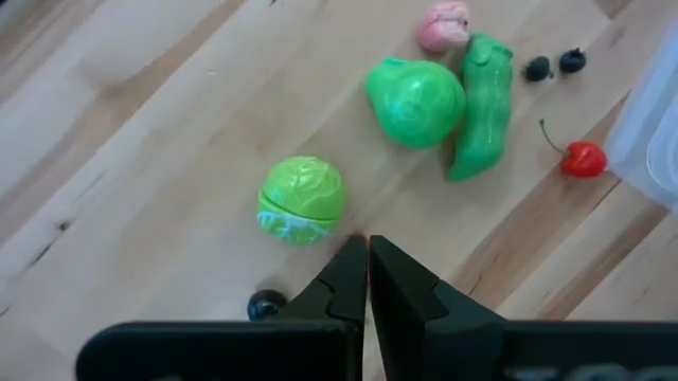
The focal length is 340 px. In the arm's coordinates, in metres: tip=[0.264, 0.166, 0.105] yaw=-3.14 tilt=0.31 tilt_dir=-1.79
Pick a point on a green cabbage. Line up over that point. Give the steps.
Green cabbage: at (302, 199)
Going straight down, the gripper lands at: (345, 214)
Error right in the image ≈ -0.026 m
Error up in the image ≈ 0.013 m
Image right, in the arm's axes = (cos(yaw), sin(yaw)) = (cos(-3.14), sin(-3.14)) = (-1.000, -0.002)
Image up, in the arm's axes = (-sin(yaw), cos(yaw)) = (0.002, -1.000)
Move = error right * image right + error up * image up = -0.026 * (-1.000, -0.002) + 0.013 * (0.002, -1.000) = (0.026, -0.013) m
Goal = tip + move = (0.264, 0.166) + (0.026, -0.013) = (0.290, 0.153) m
Distance to move = sqrt(0.026^2 + (-0.013)^2) = 0.029 m
Already lined up (within 0.02 m)? 0.029 >= 0.02, so no
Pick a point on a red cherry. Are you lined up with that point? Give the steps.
Red cherry: at (583, 159)
Going straight down, the gripper lands at: (345, 214)
Error right in the image ≈ 0.153 m
Error up in the image ≈ 0.036 m
Image right, in the arm's axes = (cos(yaw), sin(yaw)) = (cos(-3.14), sin(-3.14)) = (-1.000, -0.002)
Image up, in the arm's axes = (-sin(yaw), cos(yaw)) = (0.002, -1.000)
Move = error right * image right + error up * image up = 0.153 * (-1.000, -0.002) + 0.036 * (0.002, -1.000) = (-0.153, -0.036) m
Goal = tip + move = (0.264, 0.166) + (-0.153, -0.036) = (0.111, 0.130) m
Distance to move = sqrt((-0.153)^2 + (-0.036)^2) = 0.157 m
Lined up (within 0.02 m)? 0.157 >= 0.02, so no
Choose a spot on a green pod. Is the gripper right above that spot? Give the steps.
Green pod: at (482, 106)
Going straight down, the gripper lands at: (345, 214)
Error right in the image ≈ 0.080 m
Error up in the image ≈ 0.066 m
Image right, in the arm's axes = (cos(yaw), sin(yaw)) = (cos(-3.14), sin(-3.14)) = (-1.000, -0.002)
Image up, in the arm's axes = (-sin(yaw), cos(yaw)) = (0.002, -1.000)
Move = error right * image right + error up * image up = 0.080 * (-1.000, -0.002) + 0.066 * (0.002, -1.000) = (-0.080, -0.066) m
Goal = tip + move = (0.264, 0.166) + (-0.080, -0.066) = (0.184, 0.100) m
Distance to move = sqrt((-0.080)^2 + (-0.066)^2) = 0.104 m
Lined up (within 0.02 m)? 0.104 >= 0.02, so no
